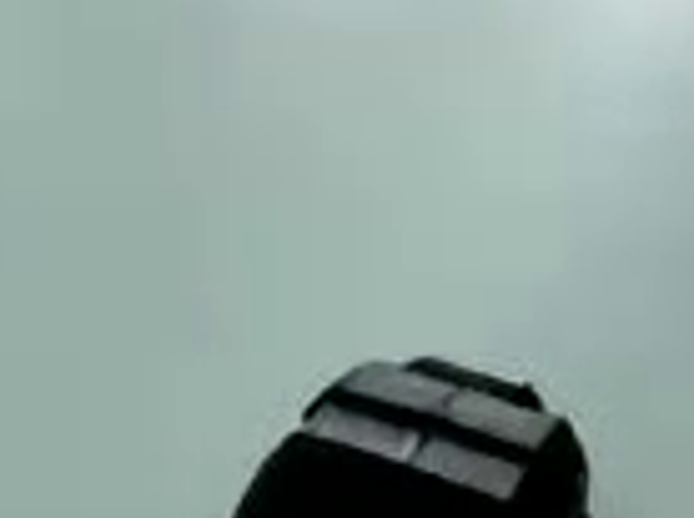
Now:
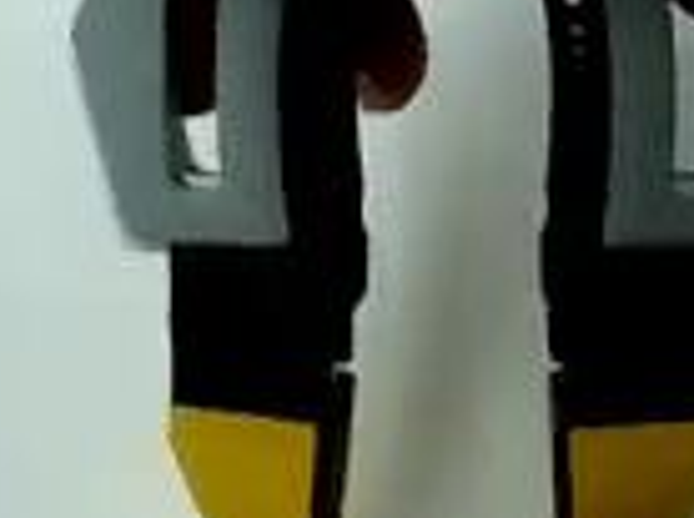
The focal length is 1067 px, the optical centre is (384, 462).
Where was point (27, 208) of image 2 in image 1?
[331, 204]
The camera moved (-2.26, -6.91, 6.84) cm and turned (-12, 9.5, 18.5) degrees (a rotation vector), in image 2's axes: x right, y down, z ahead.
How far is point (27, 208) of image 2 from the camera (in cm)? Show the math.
In image 1: (331, 204)
Lens distortion: too large to triangulate
Depth ≈ 22.1 cm
